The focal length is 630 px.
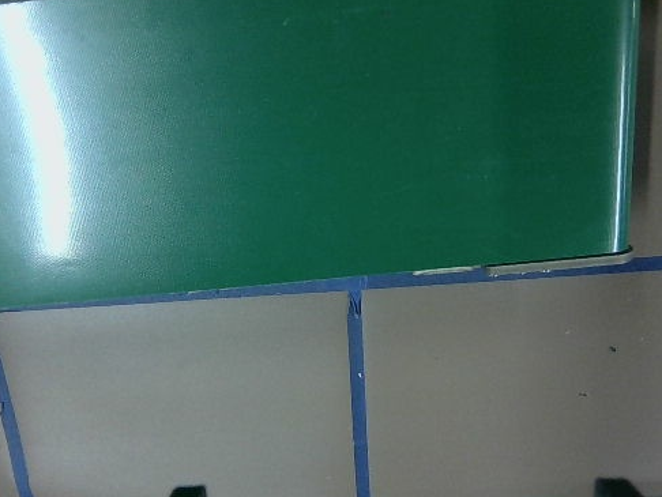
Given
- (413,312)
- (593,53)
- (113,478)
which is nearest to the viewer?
(593,53)

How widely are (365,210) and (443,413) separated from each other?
0.623 feet

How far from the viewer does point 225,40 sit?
30.6 cm

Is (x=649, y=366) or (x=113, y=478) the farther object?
(x=113, y=478)

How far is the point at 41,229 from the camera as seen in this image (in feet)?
1.093

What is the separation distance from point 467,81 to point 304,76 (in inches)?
3.14

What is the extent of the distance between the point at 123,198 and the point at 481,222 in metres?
0.185

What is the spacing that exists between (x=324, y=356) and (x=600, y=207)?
0.202 meters

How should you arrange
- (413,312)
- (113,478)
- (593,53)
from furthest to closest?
1. (113,478)
2. (413,312)
3. (593,53)

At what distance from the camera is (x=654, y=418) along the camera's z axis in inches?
17.58

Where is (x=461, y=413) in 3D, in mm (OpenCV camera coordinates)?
(93, 117, 445)

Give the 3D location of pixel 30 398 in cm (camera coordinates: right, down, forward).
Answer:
(-20.8, 10.4, 44.2)

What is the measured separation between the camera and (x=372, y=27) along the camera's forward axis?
304 millimetres

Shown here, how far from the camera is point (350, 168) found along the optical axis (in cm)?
32.4

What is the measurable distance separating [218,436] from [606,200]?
301 millimetres

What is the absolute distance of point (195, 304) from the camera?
0.420 metres

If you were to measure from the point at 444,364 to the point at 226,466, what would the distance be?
17.5cm

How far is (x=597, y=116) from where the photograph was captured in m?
0.315

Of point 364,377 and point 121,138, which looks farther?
point 364,377

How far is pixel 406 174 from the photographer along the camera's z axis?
324mm

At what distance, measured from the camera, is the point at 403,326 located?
425mm

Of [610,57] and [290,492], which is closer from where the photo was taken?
[610,57]

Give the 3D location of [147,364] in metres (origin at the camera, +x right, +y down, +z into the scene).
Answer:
(-0.125, 0.079, 0.434)
